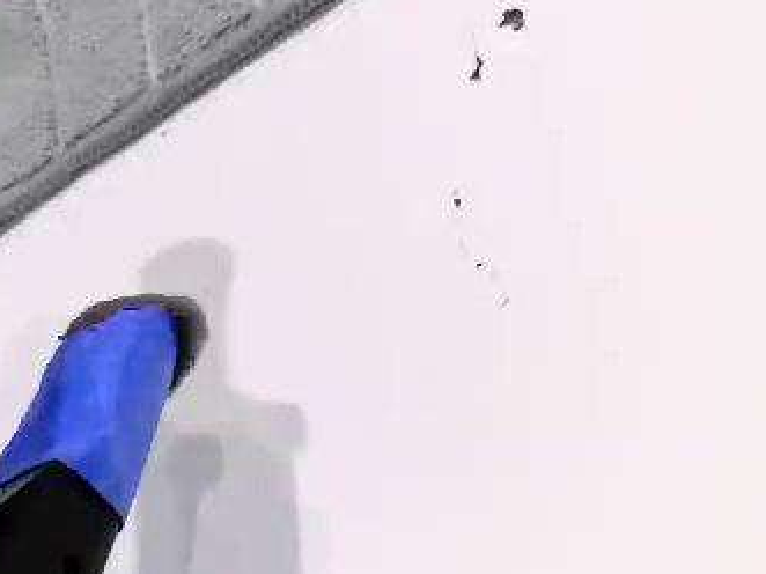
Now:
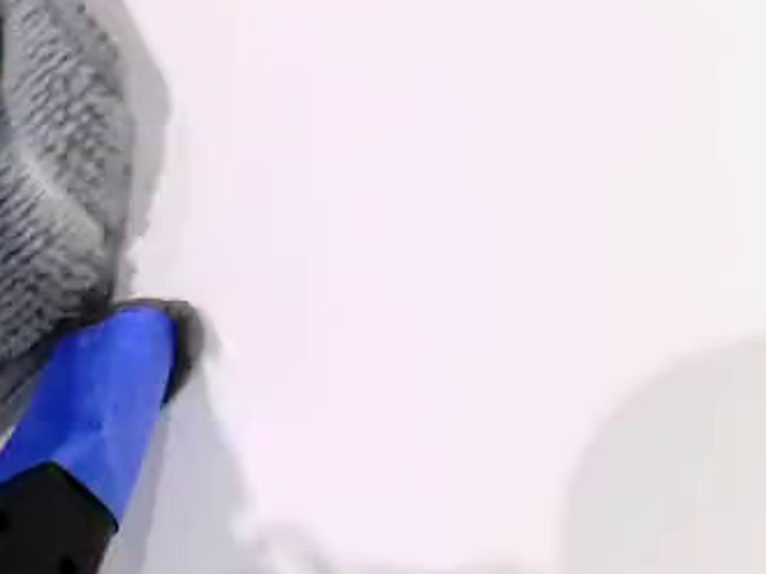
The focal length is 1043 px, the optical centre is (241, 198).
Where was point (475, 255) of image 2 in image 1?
out of view
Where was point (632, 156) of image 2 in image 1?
out of view
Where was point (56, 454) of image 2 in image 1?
on the gripper
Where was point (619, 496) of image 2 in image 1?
out of view
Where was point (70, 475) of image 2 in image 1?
on the gripper
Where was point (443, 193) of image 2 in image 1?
out of view
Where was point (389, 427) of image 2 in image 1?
out of view
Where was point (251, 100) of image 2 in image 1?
out of view
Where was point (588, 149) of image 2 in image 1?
out of view
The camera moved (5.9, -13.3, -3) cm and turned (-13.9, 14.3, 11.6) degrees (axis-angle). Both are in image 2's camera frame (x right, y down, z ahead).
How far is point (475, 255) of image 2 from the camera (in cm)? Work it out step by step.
Same point in image 1: out of view, so can't triangulate
Depth ≈ 13.2 cm
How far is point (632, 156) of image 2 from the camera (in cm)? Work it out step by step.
Same point in image 1: out of view, so can't triangulate
Depth ≈ 12.3 cm
